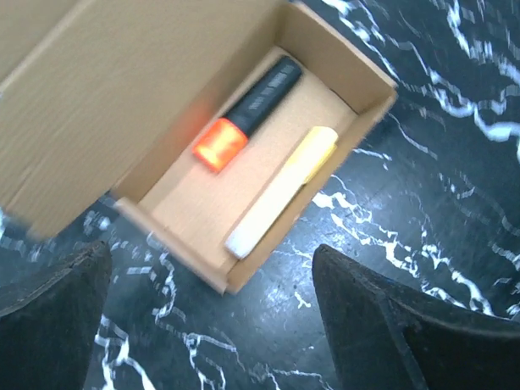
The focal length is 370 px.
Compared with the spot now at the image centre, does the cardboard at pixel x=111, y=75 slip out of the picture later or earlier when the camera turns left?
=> later
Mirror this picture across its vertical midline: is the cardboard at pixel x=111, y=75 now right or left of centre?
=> right
